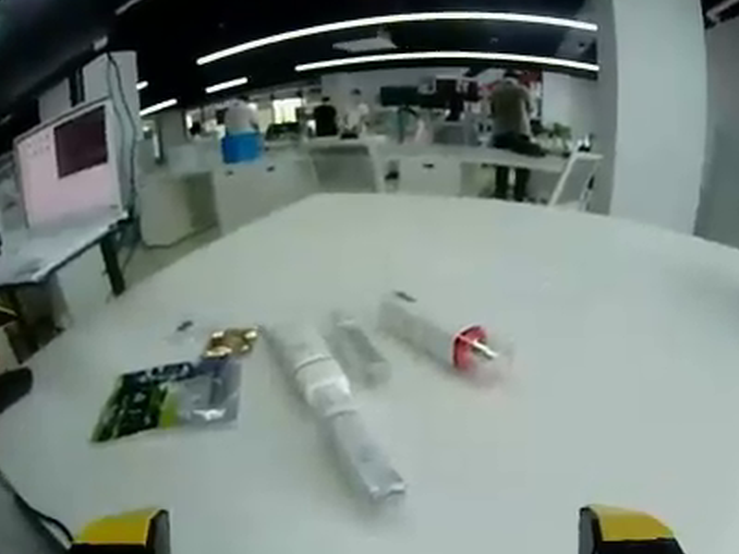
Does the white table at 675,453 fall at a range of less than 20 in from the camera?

Yep

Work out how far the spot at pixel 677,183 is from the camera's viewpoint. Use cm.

About 211.1 cm

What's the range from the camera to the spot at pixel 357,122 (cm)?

About 516.3 cm

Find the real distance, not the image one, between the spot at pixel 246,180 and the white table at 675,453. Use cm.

About 301.7 cm

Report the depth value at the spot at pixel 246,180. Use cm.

About 285.3 cm

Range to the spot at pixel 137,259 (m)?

About 3.257 m

